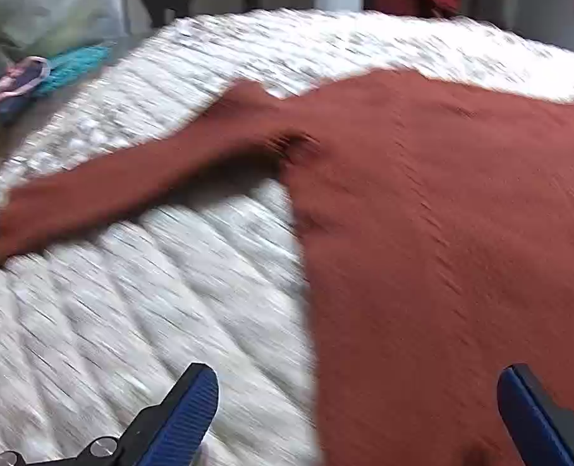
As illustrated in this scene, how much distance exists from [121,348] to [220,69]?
1.072ft

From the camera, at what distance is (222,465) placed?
11.8 centimetres

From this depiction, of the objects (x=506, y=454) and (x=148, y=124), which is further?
(x=148, y=124)

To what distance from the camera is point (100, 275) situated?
187mm

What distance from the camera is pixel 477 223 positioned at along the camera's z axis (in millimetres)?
184

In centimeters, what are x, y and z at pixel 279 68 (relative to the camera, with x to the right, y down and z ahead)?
(-1.3, -17.1, 38.2)

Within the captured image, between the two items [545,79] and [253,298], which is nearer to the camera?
[253,298]

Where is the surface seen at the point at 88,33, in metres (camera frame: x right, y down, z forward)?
(-0.386, -0.371, 0.594)

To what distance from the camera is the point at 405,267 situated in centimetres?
16.5

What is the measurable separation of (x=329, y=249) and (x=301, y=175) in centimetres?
5.9

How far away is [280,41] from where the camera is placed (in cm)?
45.7

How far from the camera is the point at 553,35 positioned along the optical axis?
2119mm

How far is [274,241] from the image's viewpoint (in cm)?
19.7

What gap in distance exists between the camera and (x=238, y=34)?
19.52 inches

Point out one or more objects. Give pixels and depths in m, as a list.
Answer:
- table (64, 330): 0.163 m
- sweater (487, 280): 0.156 m

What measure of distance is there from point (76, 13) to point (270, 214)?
64.5 centimetres

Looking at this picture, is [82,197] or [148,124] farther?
[148,124]

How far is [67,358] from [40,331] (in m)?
0.03
